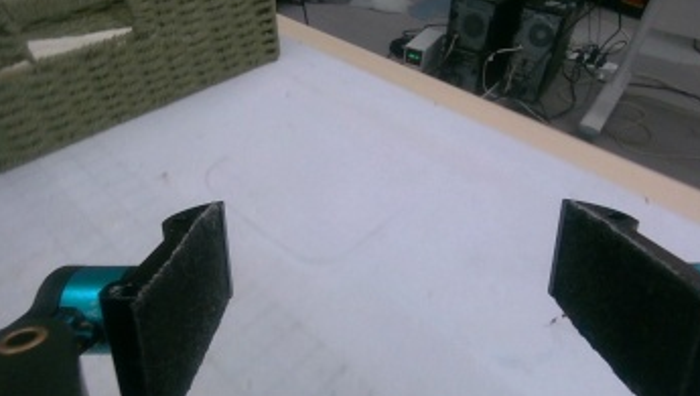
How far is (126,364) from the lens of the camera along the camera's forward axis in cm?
6.4

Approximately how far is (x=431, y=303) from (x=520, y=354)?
57mm

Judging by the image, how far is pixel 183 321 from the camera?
0.251 feet

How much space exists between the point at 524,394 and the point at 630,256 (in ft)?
0.61

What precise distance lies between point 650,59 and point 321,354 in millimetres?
2400

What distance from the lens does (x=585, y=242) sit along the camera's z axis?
9.1 cm

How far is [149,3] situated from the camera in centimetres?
37.9

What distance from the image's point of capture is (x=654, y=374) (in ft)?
0.23

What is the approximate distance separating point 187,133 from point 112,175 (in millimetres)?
77

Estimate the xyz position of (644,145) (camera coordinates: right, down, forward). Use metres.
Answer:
(1.034, -0.185, 1.560)

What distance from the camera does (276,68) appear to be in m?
0.50

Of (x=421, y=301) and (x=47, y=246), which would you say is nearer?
(x=421, y=301)

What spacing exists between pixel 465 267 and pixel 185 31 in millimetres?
329

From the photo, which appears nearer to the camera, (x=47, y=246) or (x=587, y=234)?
(x=587, y=234)

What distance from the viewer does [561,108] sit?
67.17 inches

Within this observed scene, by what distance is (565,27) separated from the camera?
155.8 cm

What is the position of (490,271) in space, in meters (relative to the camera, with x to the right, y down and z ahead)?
(0.093, 0.049, 0.293)

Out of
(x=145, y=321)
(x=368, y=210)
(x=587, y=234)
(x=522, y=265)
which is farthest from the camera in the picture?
(x=368, y=210)

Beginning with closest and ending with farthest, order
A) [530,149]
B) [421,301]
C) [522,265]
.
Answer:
[421,301]
[522,265]
[530,149]

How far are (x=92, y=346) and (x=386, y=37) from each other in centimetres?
228.5

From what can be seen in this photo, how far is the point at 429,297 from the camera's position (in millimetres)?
276

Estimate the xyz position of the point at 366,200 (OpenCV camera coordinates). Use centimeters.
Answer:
(1.2, 0.2, 34.1)

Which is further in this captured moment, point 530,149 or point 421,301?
point 530,149
